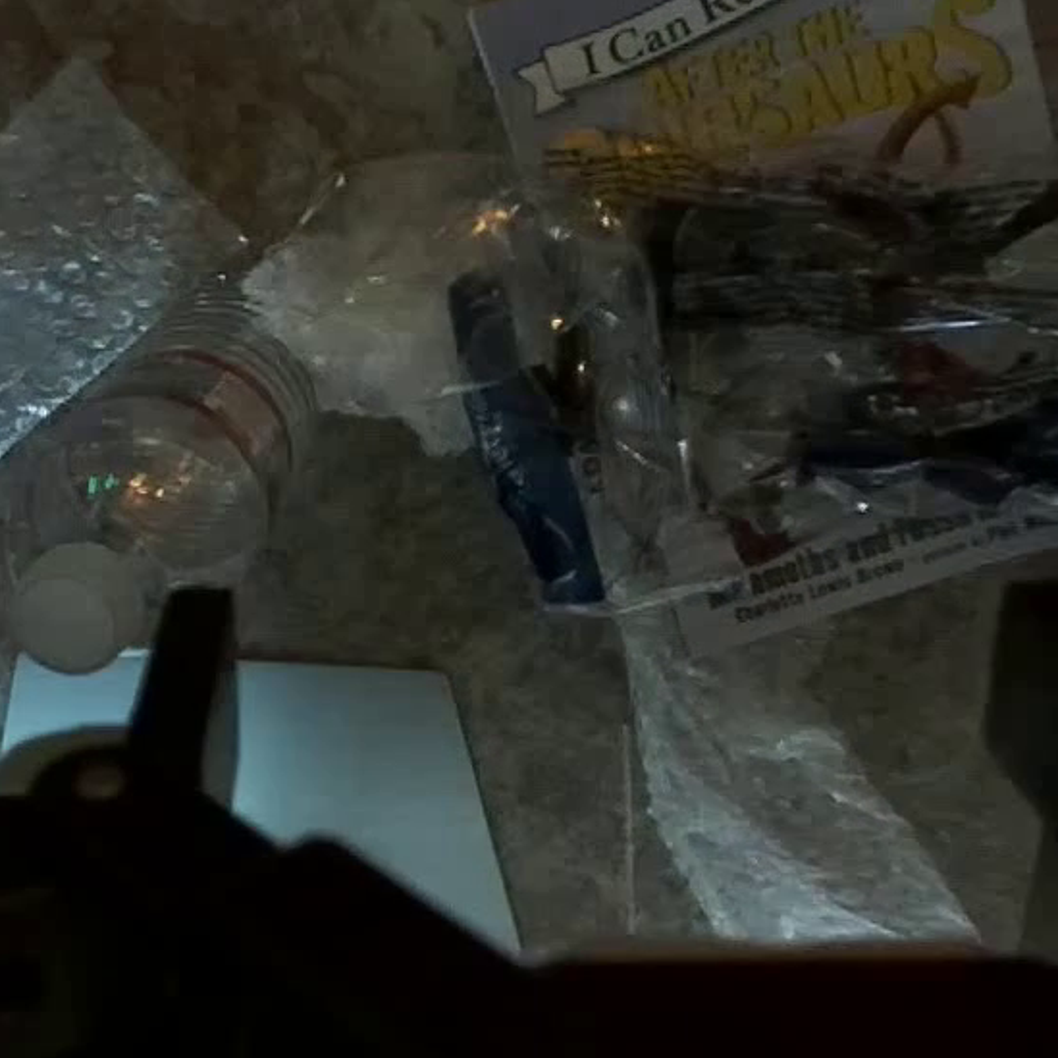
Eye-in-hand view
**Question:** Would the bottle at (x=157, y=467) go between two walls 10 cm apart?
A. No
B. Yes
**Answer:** B

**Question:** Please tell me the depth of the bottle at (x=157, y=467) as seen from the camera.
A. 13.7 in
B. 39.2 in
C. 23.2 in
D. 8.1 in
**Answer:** A

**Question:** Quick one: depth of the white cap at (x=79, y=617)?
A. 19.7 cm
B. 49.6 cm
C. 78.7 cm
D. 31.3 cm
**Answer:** D

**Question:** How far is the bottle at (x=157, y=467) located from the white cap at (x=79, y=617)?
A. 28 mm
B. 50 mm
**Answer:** B

